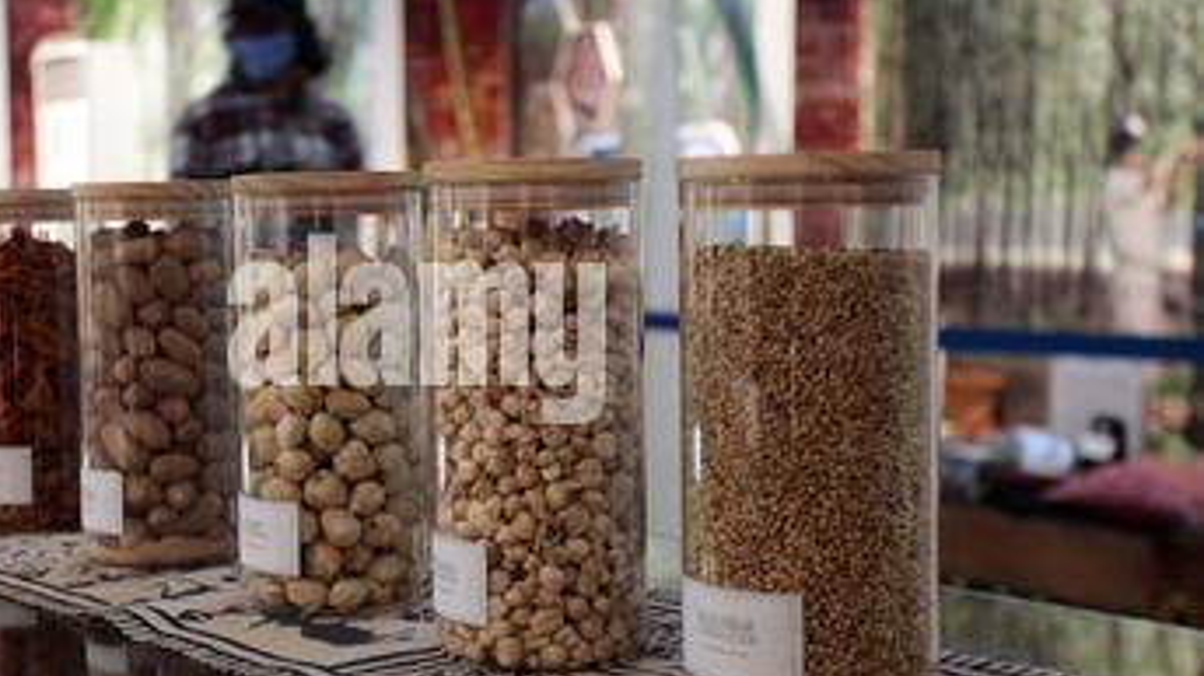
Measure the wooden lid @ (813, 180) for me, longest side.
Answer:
About 10.6 cm.
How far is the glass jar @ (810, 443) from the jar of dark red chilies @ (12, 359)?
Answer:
About 56.5 cm.
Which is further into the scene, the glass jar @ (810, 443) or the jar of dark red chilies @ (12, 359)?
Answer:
The jar of dark red chilies.
